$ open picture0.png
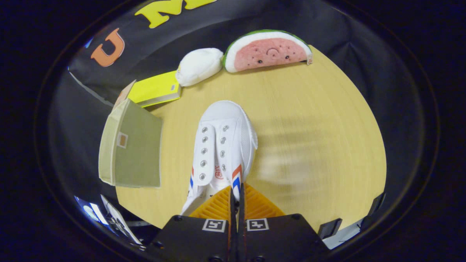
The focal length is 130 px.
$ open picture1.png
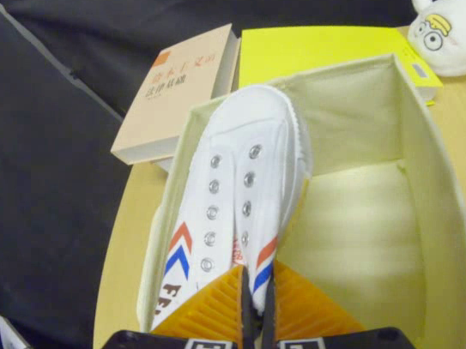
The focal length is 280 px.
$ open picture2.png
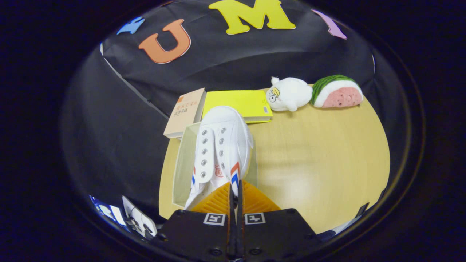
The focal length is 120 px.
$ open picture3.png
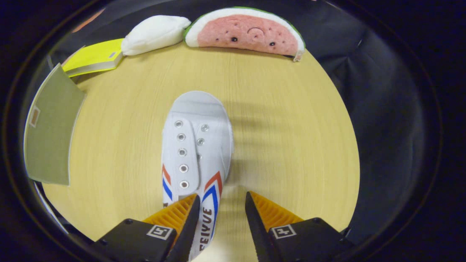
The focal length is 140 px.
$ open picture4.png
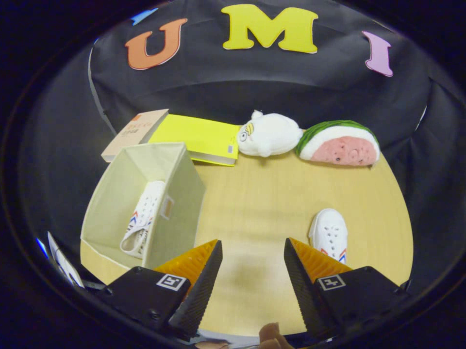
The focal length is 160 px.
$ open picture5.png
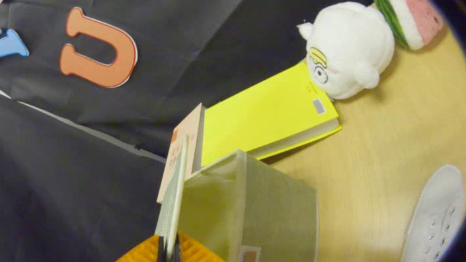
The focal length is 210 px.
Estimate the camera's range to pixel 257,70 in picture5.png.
616 millimeters
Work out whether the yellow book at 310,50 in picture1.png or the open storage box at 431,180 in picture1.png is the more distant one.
the yellow book
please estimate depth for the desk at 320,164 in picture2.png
300 millimeters
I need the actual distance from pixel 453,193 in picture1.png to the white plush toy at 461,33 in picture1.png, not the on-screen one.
298 millimeters
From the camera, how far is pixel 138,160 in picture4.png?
358 millimeters
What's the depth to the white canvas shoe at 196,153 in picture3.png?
144 millimeters
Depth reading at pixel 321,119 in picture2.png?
376 millimeters
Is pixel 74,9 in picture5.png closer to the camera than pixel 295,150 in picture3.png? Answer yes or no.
no
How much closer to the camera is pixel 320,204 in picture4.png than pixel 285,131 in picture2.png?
66 millimeters
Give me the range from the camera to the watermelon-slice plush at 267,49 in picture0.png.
269 millimeters
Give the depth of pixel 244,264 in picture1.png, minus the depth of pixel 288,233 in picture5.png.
-81 millimeters
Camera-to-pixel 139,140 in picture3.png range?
176 millimeters
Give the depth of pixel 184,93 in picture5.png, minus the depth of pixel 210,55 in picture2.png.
236 millimeters
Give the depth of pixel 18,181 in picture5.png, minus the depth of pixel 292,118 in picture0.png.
236 millimeters
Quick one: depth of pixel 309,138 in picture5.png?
339 millimeters
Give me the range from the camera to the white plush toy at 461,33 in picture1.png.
214 millimeters
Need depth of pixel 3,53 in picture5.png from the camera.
426 millimeters
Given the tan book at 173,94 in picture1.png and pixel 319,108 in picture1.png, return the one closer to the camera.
pixel 319,108 in picture1.png
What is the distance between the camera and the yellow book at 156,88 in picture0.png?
404 millimeters
